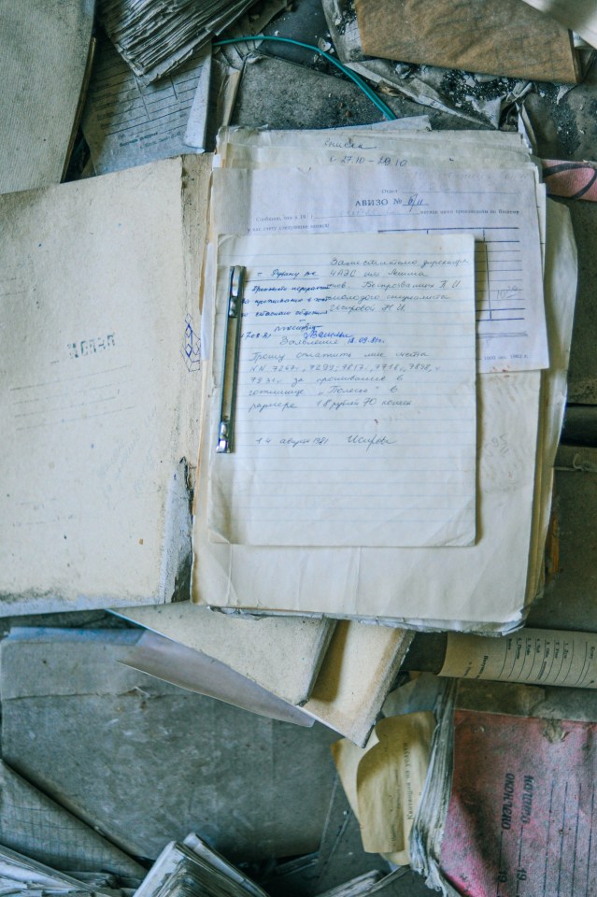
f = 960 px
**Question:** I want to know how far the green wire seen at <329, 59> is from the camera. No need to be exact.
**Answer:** It's 30 inches away.

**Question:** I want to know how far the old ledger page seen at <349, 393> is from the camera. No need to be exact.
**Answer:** It's 24 inches away.

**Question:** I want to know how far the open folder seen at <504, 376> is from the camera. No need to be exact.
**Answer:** It's 24 inches away.

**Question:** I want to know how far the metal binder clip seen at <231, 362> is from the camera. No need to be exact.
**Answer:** It's 24 inches away.

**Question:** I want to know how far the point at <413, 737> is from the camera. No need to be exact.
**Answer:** It's 30 inches away.

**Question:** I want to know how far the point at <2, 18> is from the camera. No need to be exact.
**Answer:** It's 29 inches away.

